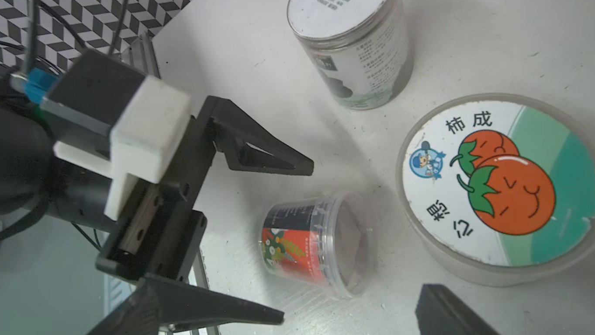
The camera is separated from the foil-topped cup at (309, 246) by 196 mm.
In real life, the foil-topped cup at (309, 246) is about 84 mm long.
